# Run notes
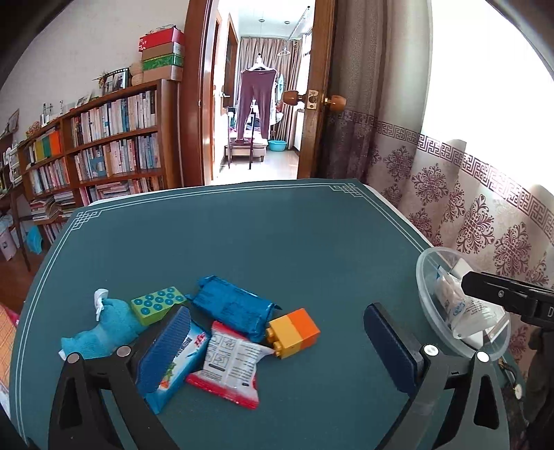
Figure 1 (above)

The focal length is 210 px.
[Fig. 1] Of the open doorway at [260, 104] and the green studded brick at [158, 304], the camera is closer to the green studded brick.
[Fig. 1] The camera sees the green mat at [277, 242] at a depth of 33 centimeters.
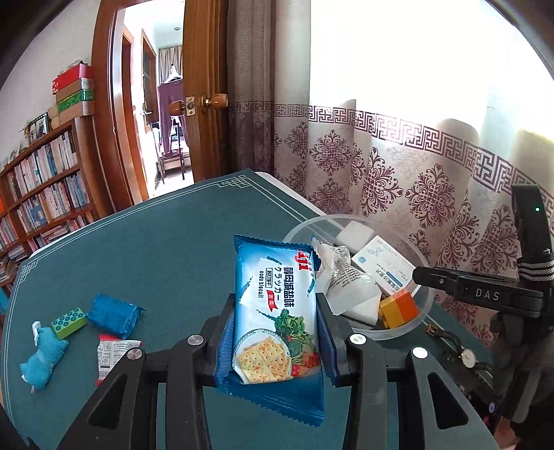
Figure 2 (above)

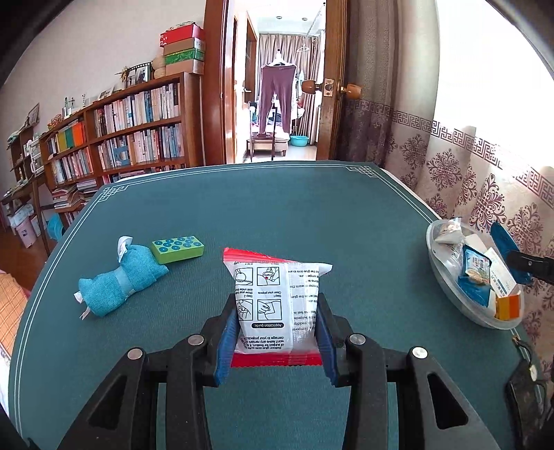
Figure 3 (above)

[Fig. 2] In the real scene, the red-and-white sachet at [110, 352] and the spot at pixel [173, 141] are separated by 289 centimeters, point to point.
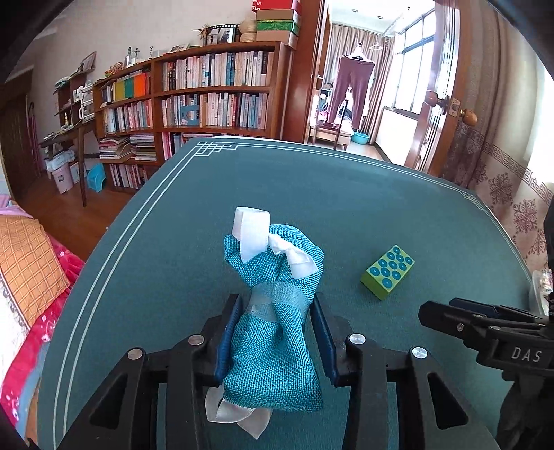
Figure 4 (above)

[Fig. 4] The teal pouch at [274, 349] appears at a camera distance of 8 centimeters.
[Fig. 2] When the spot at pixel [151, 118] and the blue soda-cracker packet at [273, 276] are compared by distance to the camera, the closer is the blue soda-cracker packet at [273, 276].
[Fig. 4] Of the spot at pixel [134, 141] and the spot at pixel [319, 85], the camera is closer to the spot at pixel [134, 141].
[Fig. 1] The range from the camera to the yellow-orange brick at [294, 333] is 18 centimeters.
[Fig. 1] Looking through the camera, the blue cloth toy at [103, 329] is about 15 centimeters away.
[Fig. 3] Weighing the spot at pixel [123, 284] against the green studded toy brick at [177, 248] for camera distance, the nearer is the spot at pixel [123, 284].
